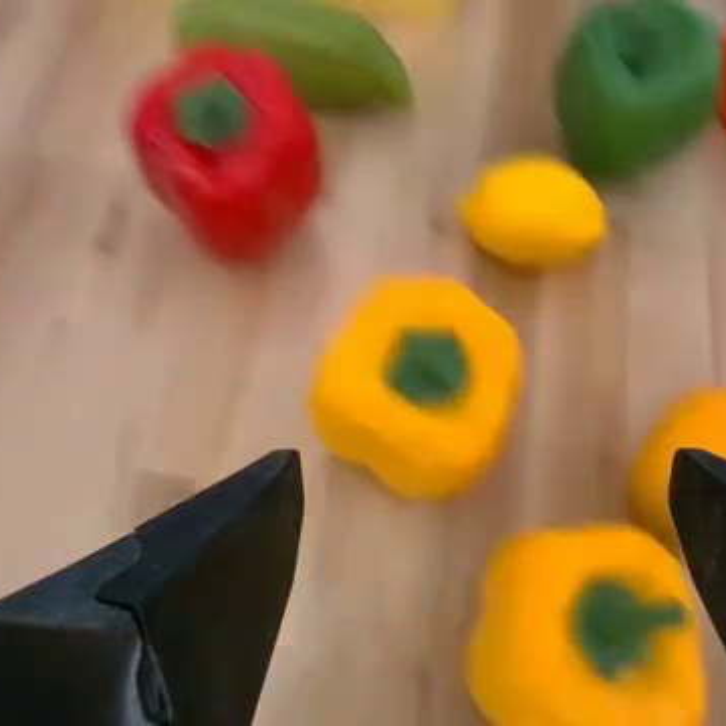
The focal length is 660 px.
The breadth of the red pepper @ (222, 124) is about 2.7 inches.
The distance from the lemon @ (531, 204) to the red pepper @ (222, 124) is 5.4 inches.
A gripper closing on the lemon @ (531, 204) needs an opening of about 2.7 inches.
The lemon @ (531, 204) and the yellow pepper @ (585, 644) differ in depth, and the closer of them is the yellow pepper.
